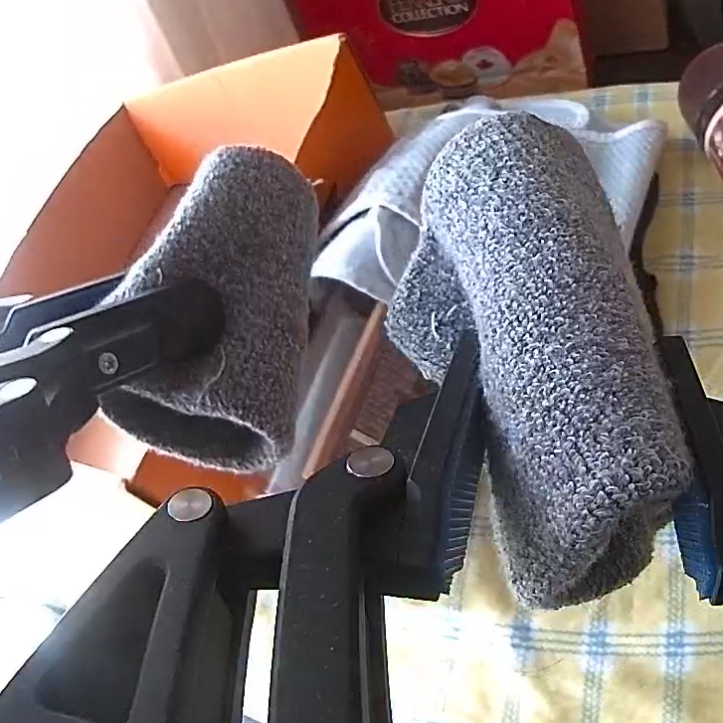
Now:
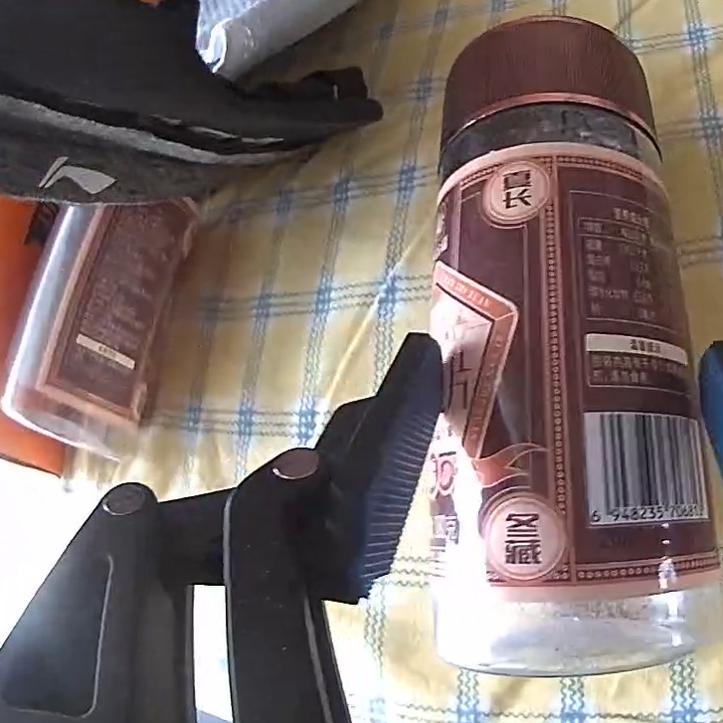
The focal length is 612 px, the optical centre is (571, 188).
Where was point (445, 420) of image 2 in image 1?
out of view
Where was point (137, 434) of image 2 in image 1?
hidden
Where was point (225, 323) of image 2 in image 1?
hidden
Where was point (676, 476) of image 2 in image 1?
out of view
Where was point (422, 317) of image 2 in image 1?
hidden
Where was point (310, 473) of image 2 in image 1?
on the gripper
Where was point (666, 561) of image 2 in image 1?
out of view
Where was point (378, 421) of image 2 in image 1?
on the gripper
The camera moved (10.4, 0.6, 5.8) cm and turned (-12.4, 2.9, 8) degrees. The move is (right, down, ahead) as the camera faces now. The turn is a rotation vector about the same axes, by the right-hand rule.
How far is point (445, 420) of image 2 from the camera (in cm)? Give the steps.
In image 1: out of view, so can't triangulate
Depth ~ 11.3 cm
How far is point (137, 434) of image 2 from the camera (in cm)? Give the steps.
In image 1: hidden, so can't triangulate
Depth ~ 18.8 cm
